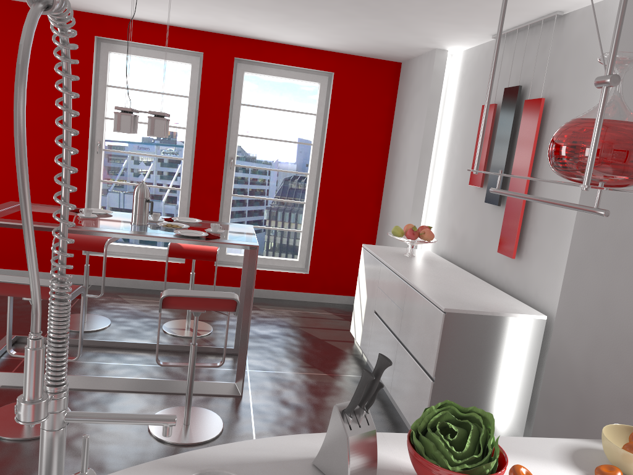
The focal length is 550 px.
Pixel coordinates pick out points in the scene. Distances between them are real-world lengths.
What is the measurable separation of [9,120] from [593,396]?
524cm

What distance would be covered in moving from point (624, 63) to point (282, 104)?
15.6ft

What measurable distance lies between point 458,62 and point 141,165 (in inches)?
126

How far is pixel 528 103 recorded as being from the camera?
11.4 feet

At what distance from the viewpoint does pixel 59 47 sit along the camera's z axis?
0.81 meters

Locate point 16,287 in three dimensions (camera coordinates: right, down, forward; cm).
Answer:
(-145, 24, 264)

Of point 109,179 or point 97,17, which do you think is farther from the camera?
point 109,179

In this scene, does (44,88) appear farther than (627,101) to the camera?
Yes

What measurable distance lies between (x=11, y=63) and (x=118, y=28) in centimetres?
103

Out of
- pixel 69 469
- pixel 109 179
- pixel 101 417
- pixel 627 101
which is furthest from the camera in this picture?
pixel 109 179

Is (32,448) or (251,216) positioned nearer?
(32,448)

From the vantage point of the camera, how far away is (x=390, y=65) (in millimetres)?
5621

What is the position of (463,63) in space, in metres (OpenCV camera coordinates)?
(1.24, -1.47, 4.65)

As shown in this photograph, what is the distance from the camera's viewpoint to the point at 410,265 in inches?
158

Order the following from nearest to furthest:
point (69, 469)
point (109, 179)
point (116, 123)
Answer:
point (69, 469) → point (116, 123) → point (109, 179)

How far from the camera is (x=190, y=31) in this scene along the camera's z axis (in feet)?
17.2

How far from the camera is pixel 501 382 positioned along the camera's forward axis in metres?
3.07

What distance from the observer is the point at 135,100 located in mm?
5404

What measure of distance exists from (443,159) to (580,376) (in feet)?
8.86

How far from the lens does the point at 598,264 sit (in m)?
2.48

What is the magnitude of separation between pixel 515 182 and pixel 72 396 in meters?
3.04

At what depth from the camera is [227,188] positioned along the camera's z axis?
5.68 metres

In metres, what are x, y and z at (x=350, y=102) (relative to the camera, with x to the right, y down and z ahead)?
(0.35, -1.39, 5.63)
